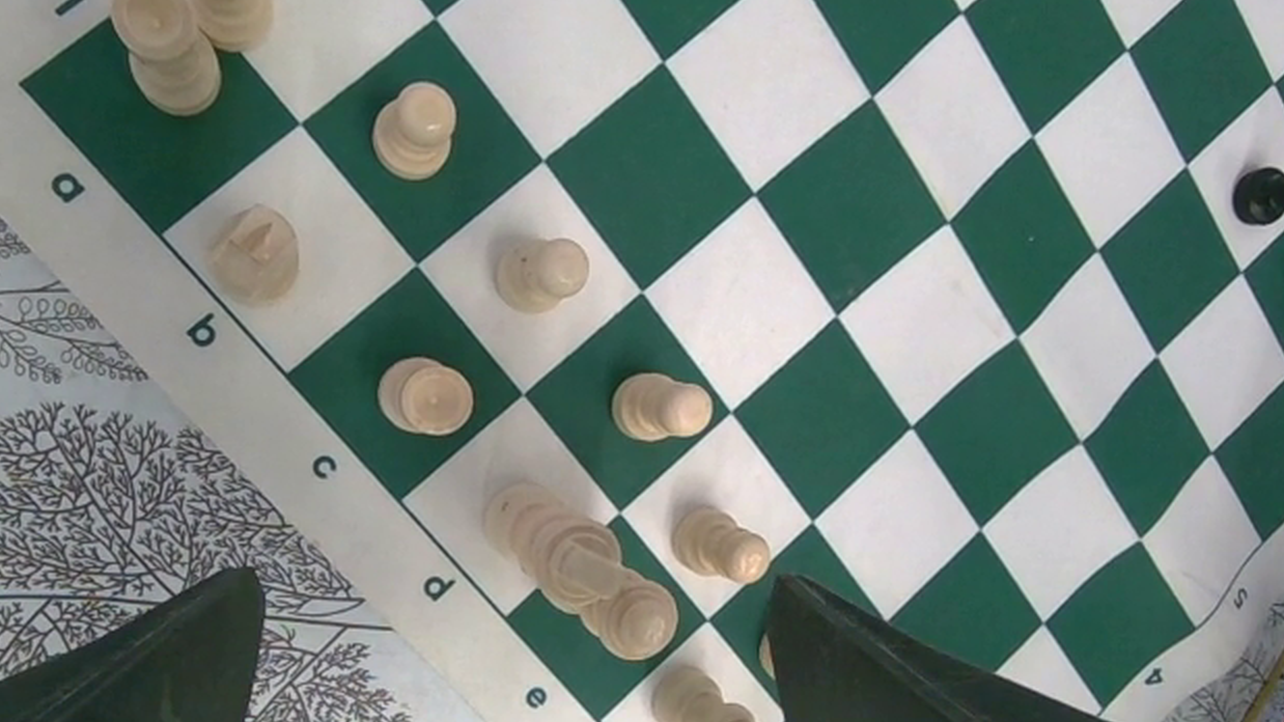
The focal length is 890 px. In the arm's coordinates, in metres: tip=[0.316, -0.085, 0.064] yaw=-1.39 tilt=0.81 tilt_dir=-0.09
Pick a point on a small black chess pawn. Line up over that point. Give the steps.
Small black chess pawn: pixel (1268, 189)
Spot straight below the gripper: (454, 536)
Gap right in the image ≈ 0.226 m
Gap up in the image ≈ 0.090 m
Image right, in the arm's axes = (cos(yaw), sin(yaw)) = (cos(-1.39), sin(-1.39)) = (0.180, -0.984)
Image up, in the arm's axes = (-sin(yaw), cos(yaw)) = (0.984, 0.180)
Move = gap right · image right + gap up · image up = 0.226 · (0.180, -0.984) + 0.090 · (0.984, 0.180) = (0.129, -0.206) m
Target = tip + move = (0.316, -0.085) + (0.129, -0.206) = (0.445, -0.291) m
Length of the move = √(0.129² + (-0.206)²) = 0.243 m
Already lined up (within 0.02 m)? 0.243 ≥ 0.02, so no
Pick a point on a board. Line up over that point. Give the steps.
Board: pixel (884, 173)
Spot straight below the gripper: (454, 536)
Gap right in the image ≈ 0.107 m
Gap up in the image ≈ 0.087 m
Image right, in the arm's axes = (cos(yaw), sin(yaw)) = (cos(-1.39), sin(-1.39)) = (0.180, -0.984)
Image up, in the arm's axes = (-sin(yaw), cos(yaw)) = (0.984, 0.180)
Move = gap right · image right + gap up · image up = 0.107 · (0.180, -0.984) + 0.087 · (0.984, 0.180) = (0.105, -0.090) m
Target = tip + move = (0.316, -0.085) + (0.105, -0.090) = (0.421, -0.175) m
Length of the move = √(0.105² + (-0.090)²) = 0.138 m
Already lined up (within 0.02 m)? 0.138 ≥ 0.02, so no
